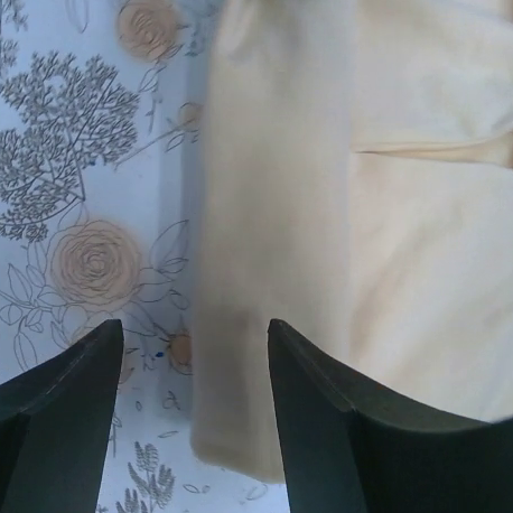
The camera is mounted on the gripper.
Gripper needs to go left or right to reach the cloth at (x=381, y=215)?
right

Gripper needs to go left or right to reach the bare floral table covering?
left

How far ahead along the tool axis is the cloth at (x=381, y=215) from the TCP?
6.9 cm

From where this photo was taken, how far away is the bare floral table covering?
18.7 cm

